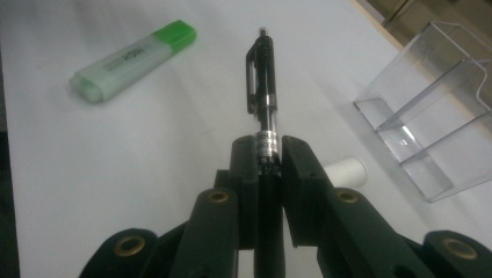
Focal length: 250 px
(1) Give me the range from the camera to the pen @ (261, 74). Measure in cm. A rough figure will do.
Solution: about 11 centimeters
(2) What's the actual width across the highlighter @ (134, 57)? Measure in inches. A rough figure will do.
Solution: about 1 inch
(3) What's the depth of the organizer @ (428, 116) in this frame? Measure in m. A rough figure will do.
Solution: about 0.22 meters
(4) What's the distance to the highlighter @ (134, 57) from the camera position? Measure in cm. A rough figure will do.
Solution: about 19 centimeters
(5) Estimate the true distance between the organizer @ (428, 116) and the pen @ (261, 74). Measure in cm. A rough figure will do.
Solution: about 18 centimeters
